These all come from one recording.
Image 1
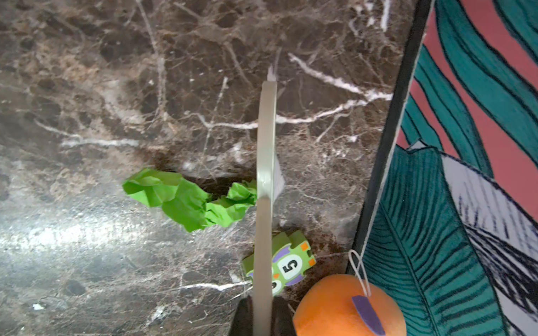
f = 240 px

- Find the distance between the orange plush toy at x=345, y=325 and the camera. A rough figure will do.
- 22cm
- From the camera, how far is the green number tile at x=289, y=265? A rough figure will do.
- 25cm
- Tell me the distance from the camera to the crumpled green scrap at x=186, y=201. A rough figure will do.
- 19cm
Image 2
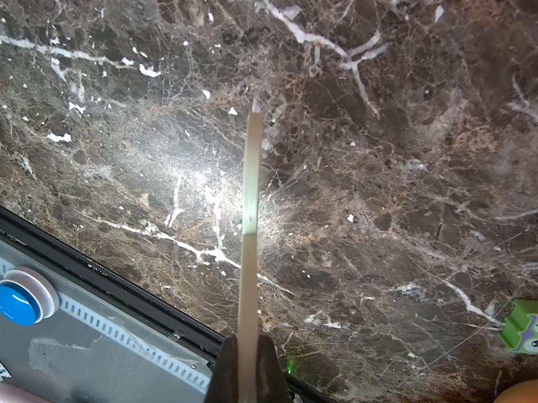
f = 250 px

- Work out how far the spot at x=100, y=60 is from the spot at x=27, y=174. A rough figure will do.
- 18cm
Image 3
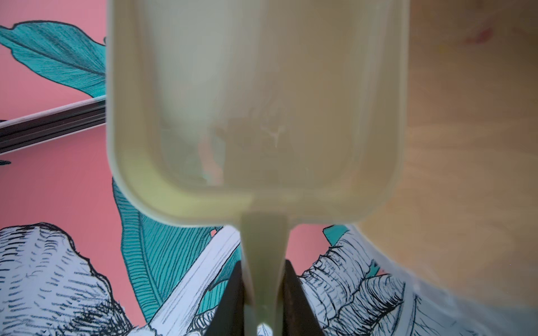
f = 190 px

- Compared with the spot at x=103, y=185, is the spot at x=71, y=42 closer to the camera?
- Yes
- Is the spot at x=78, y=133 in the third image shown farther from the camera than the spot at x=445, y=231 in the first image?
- Yes
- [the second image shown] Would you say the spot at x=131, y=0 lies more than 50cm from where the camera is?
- No
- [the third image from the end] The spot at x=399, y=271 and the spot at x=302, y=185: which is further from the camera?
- The spot at x=399, y=271
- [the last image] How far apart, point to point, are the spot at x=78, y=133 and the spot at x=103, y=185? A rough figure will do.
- 13cm
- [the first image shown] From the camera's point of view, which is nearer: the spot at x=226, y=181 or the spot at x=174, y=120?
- The spot at x=174, y=120
